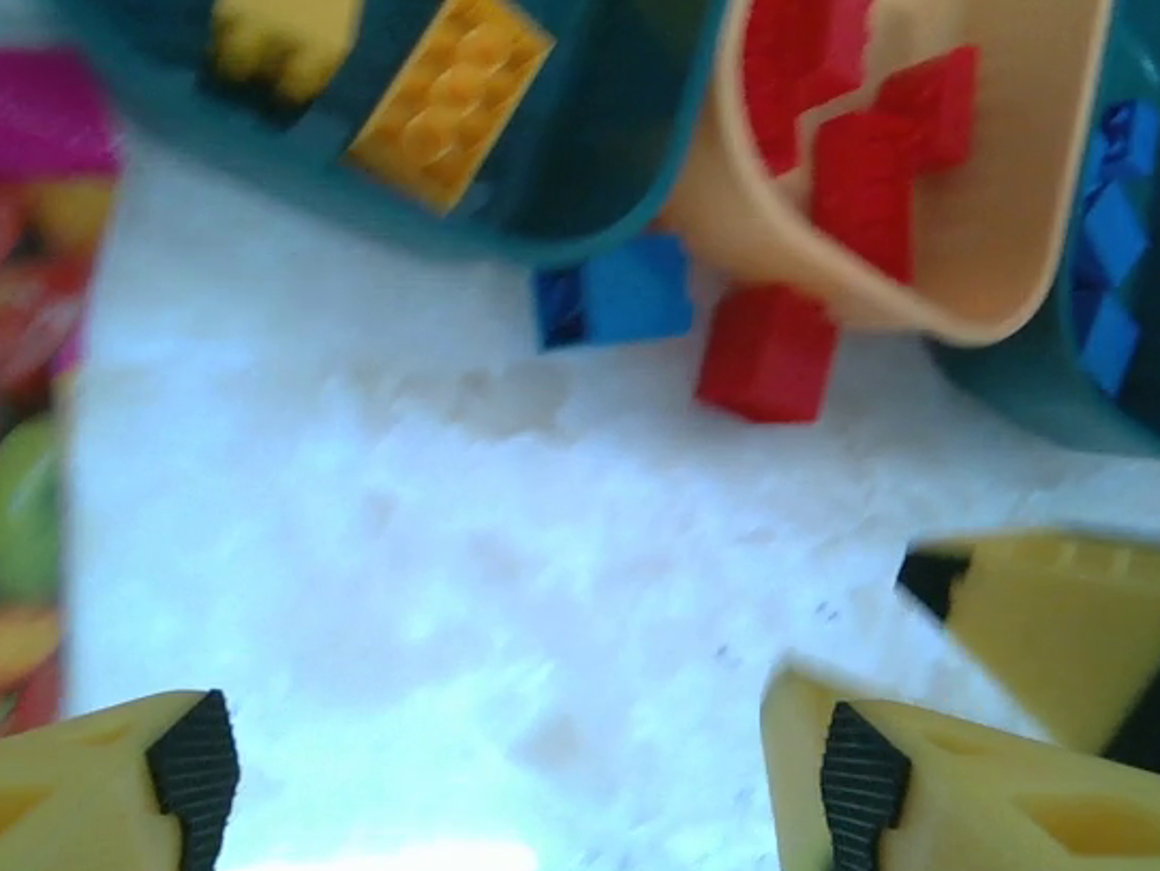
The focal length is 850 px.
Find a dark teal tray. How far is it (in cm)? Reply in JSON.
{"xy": [559, 212], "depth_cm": 24.8}
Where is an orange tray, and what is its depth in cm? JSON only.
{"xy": [966, 274], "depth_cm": 32.4}
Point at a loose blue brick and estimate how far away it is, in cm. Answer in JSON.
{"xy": [617, 294], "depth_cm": 25.6}
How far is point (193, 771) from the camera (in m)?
0.084
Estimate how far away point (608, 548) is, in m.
0.292
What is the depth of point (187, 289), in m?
0.229
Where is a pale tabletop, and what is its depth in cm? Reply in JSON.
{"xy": [450, 553], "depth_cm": 26.5}
